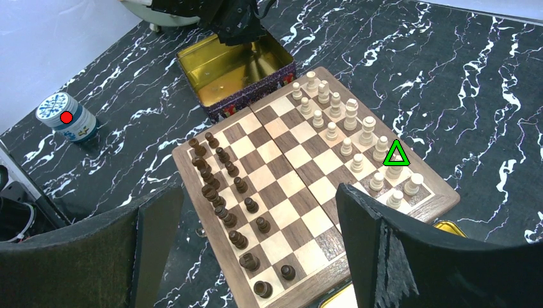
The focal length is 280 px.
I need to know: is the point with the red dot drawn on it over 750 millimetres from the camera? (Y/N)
N
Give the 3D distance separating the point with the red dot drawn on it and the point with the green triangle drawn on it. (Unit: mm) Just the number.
539
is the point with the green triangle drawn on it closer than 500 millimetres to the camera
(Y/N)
Y
